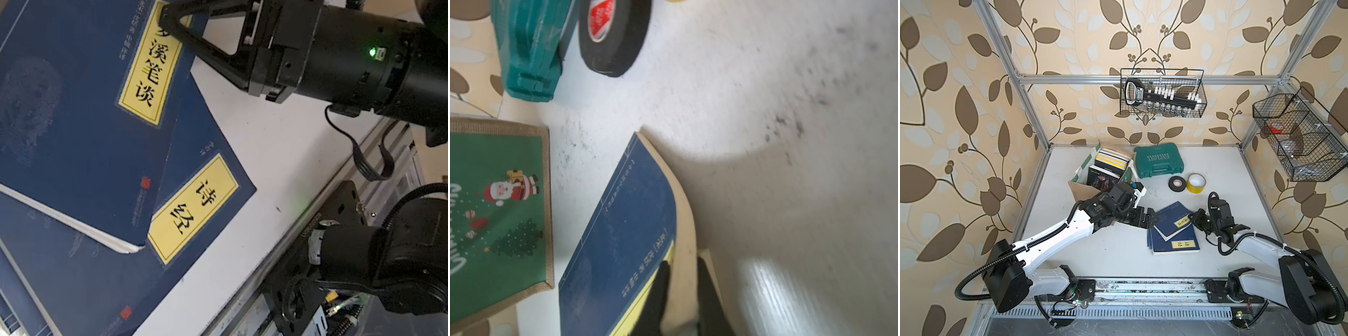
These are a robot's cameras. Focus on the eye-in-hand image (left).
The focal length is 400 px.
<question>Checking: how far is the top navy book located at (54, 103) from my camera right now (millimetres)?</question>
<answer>The top navy book located at (54, 103) sits about 210 millimetres away.</answer>
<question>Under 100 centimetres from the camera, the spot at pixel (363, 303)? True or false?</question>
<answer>true</answer>
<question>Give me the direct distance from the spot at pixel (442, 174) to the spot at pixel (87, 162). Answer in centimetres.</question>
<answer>Straight line: 62.9 centimetres.</answer>
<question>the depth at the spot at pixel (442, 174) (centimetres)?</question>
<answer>About 70.5 centimetres.</answer>
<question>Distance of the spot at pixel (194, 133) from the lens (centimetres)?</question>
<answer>Maybe 30.2 centimetres.</answer>
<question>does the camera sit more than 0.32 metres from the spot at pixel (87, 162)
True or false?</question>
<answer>false</answer>
